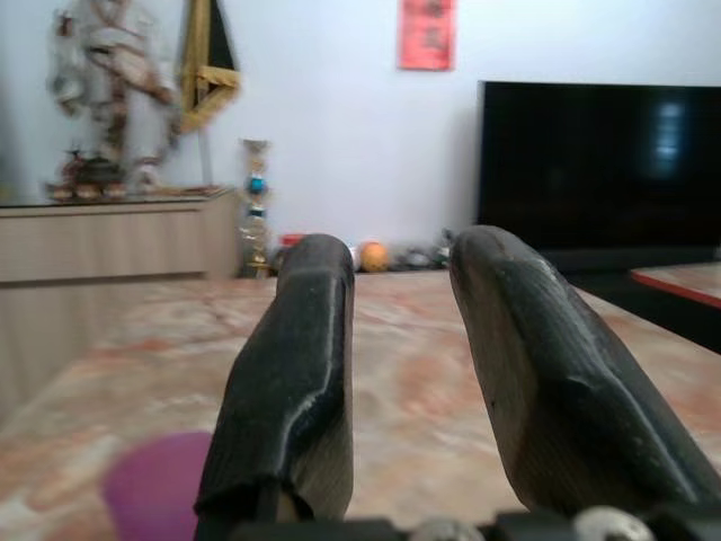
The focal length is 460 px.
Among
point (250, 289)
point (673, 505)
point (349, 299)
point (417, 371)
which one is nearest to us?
point (673, 505)

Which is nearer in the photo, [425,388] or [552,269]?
[552,269]

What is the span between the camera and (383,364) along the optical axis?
1.899ft

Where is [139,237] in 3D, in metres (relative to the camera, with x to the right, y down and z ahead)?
(-0.510, -0.069, 1.047)

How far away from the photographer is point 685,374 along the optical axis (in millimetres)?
546

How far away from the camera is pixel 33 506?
350mm

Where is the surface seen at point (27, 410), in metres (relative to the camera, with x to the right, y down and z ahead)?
(-0.356, 0.154, 0.485)

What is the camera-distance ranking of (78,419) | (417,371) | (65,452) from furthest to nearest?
(417,371) → (78,419) → (65,452)

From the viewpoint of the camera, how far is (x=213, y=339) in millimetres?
679

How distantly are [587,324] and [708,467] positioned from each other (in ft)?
0.08

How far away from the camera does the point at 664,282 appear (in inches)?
37.38

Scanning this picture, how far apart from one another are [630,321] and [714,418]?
0.979 feet

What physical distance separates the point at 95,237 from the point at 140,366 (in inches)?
22.82

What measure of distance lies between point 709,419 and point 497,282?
0.52 metres

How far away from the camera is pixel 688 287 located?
0.90 metres

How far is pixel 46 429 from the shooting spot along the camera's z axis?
0.45 m

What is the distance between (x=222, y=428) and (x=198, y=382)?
515 mm

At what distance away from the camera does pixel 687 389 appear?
1.670 feet

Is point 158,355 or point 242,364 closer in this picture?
point 242,364

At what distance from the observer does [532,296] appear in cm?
6.8

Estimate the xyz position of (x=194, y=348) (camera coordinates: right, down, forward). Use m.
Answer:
(-0.235, 0.117, 0.647)

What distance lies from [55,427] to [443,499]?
0.39 metres

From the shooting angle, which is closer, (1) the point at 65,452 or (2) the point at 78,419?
(1) the point at 65,452
